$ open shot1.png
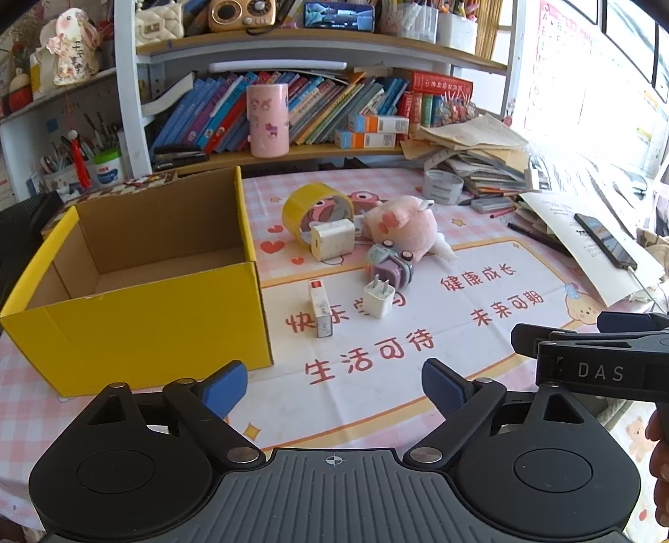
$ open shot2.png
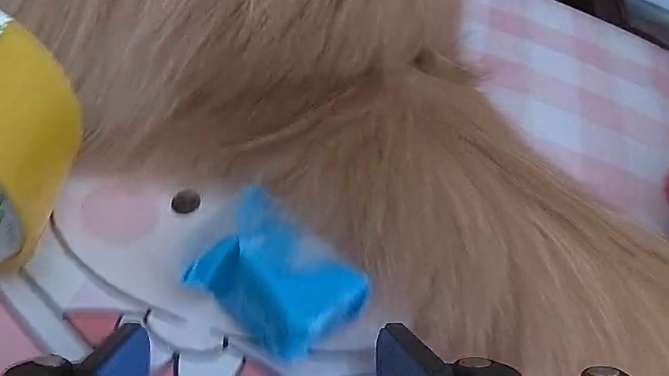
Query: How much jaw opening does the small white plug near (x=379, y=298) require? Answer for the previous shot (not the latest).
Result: 33 mm.
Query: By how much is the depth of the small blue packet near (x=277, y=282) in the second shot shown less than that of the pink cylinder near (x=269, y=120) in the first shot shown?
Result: 408 mm.
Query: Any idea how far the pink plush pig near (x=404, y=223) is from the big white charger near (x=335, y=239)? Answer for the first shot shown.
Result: 88 mm.
